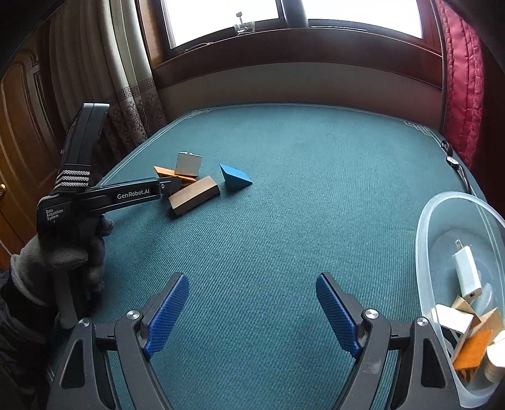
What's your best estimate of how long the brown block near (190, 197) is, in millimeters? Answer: 59
